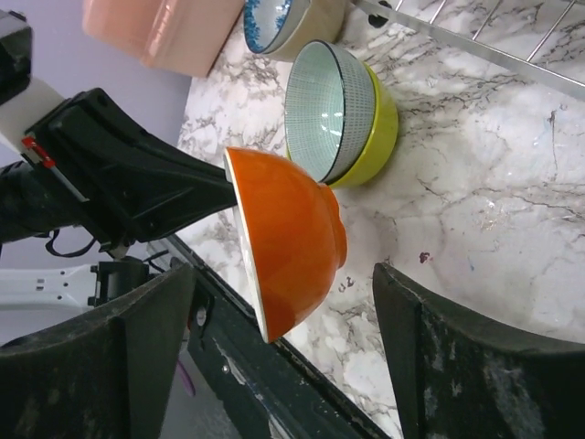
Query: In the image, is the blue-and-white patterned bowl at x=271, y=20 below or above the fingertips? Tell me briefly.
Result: The blue-and-white patterned bowl at x=271, y=20 appears above the fingertips in the image.
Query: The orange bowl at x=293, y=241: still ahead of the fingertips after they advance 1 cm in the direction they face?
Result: Yes.
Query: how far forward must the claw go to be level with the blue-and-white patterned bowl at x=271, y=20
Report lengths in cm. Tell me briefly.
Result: 36.4 cm.
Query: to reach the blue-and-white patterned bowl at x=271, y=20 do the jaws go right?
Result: No.
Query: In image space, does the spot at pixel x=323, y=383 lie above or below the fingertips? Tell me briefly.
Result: The spot at pixel x=323, y=383 appears below the fingertips in the shot.
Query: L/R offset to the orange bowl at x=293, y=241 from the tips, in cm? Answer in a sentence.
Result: That's 0.5 cm right.
